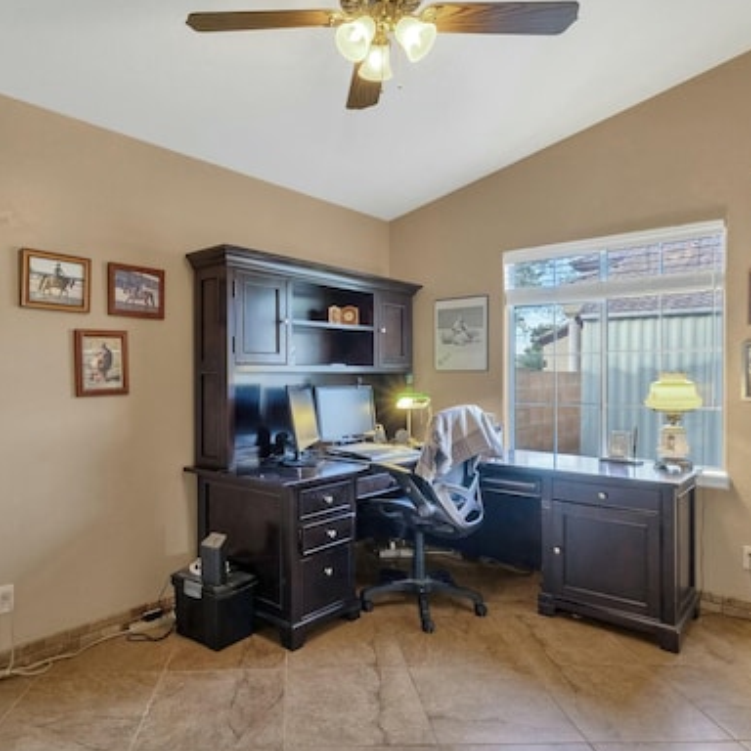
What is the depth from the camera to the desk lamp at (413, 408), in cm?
408.2
